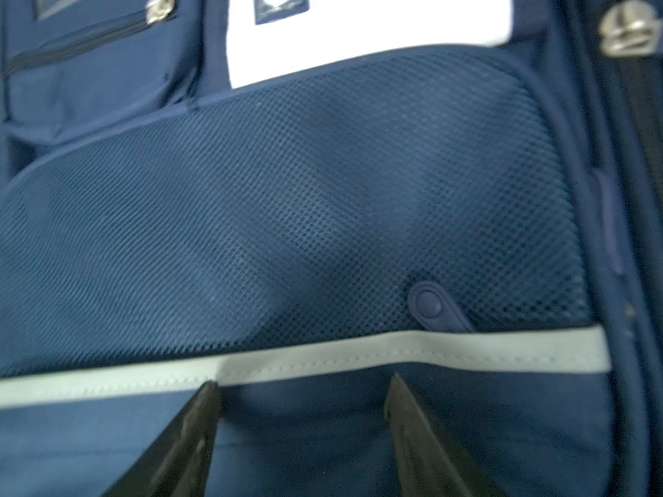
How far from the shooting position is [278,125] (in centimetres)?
10.2

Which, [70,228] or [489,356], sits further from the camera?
[70,228]

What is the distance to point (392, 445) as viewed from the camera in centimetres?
9.3

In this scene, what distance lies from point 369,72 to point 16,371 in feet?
0.599

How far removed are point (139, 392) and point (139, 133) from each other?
0.098 m

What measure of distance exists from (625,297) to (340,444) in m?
0.095

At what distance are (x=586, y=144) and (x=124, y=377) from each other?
17.3cm

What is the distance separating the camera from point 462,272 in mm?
92

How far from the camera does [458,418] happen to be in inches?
3.59

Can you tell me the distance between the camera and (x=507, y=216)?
0.089 meters

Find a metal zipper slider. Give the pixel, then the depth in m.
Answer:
(627, 31), 0.081 m

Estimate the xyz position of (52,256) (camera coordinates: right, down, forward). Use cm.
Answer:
(-12.5, 0.3, 11.3)

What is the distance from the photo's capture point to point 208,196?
4.17 inches

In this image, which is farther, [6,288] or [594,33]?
[6,288]

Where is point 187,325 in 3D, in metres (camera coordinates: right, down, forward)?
(-0.055, 0.028, 0.103)

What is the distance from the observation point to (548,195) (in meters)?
0.086

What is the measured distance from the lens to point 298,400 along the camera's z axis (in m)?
0.096
